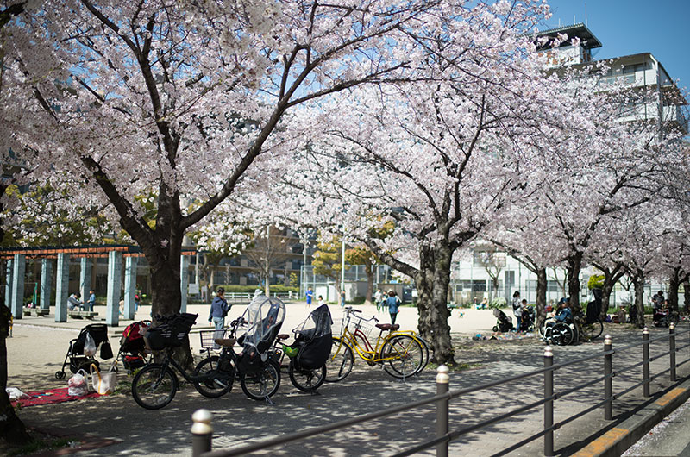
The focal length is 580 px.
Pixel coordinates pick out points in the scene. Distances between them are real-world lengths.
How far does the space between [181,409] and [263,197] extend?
992cm

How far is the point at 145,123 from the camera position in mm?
8672

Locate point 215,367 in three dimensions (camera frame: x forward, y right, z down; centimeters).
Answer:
(845, -191, 205)

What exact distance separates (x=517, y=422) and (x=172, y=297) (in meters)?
5.72

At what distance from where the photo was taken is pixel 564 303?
1841cm

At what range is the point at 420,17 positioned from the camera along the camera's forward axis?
830cm

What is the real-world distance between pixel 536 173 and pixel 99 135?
10.0 meters

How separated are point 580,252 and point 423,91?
36.6 feet

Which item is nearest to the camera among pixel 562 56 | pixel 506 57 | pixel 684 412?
pixel 684 412

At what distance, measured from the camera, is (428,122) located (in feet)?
39.2

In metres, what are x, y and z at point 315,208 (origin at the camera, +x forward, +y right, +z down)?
(16.75, -0.87, -0.59)

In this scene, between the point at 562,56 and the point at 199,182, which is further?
the point at 562,56

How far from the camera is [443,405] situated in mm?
3643

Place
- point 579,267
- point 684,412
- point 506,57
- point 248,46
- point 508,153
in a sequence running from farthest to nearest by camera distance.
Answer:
point 579,267 → point 508,153 → point 506,57 → point 684,412 → point 248,46

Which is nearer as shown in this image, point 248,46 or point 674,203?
point 248,46

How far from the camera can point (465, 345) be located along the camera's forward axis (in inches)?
712

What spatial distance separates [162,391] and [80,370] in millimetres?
1826

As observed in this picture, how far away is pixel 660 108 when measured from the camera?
66.9ft

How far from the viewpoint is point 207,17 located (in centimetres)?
615

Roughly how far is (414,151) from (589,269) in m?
47.1

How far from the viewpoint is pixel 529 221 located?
65.1ft

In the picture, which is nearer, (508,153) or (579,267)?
(508,153)

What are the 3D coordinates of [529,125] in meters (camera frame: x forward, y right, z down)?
(9.02, 2.89, -1.62)
